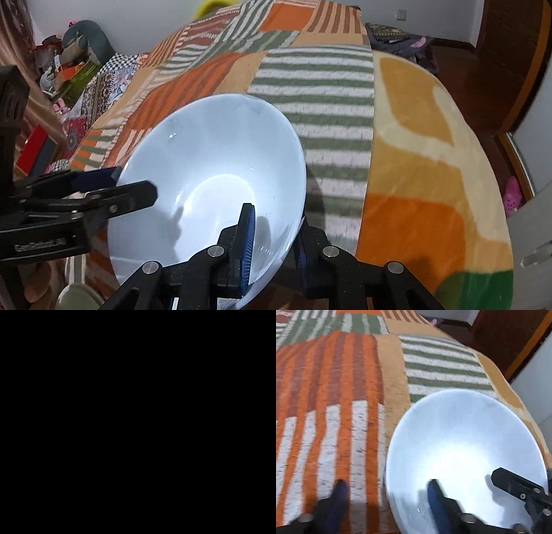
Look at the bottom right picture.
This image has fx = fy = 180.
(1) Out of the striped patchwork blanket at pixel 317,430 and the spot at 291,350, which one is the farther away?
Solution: The spot at 291,350 is further away.
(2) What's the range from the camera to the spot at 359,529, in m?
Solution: Somewhere near 0.108 m.
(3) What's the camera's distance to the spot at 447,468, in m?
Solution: 0.153 m from the camera.
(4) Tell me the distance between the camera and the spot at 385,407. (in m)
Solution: I'd estimate 0.165 m.
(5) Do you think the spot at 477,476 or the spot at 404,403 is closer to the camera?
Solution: The spot at 477,476 is in front.
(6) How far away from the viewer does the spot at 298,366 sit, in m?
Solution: I'd say 0.168 m.
